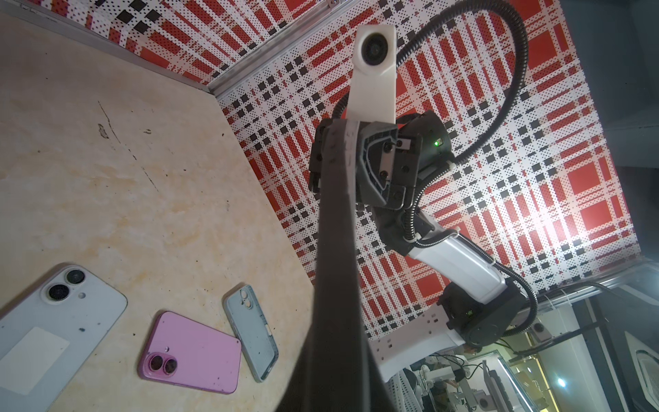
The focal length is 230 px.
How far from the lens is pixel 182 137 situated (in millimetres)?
482

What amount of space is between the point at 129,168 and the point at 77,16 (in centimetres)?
27.3

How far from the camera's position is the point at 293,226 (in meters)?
0.794

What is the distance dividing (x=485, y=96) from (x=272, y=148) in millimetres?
644

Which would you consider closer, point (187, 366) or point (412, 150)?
point (412, 150)

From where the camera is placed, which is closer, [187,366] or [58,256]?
[58,256]

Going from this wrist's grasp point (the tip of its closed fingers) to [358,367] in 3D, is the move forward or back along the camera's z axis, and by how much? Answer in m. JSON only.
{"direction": "back", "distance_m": 0.048}

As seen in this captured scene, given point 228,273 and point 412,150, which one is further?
point 228,273

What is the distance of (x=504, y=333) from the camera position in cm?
36.7

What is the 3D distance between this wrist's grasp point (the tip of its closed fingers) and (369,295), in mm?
772

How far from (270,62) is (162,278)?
2.063 feet

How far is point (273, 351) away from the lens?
45.9 cm

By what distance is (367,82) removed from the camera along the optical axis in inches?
8.15

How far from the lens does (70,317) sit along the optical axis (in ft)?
0.729

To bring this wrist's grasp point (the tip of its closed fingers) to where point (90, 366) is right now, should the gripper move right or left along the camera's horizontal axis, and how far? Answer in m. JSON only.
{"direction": "left", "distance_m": 0.237}

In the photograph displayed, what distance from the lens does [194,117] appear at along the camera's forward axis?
1.786ft

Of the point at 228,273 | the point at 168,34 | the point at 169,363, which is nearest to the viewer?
the point at 169,363

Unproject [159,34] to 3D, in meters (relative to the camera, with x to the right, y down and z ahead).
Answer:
(-0.371, -0.334, 0.489)

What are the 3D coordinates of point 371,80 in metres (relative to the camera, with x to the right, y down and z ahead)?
(0.033, -0.102, 0.206)

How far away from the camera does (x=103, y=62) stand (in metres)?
0.382

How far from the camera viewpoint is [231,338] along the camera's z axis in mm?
379

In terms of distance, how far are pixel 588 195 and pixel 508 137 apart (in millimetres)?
281

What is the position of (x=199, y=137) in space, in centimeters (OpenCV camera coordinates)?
(-31.1, -14.3, 53.4)

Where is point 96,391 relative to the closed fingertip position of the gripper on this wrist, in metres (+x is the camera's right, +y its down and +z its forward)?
(-0.227, 0.117, 0.128)

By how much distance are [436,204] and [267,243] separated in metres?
0.513

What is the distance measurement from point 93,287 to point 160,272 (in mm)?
79

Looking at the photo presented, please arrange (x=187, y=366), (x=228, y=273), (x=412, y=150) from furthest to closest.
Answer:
(x=228, y=273)
(x=187, y=366)
(x=412, y=150)
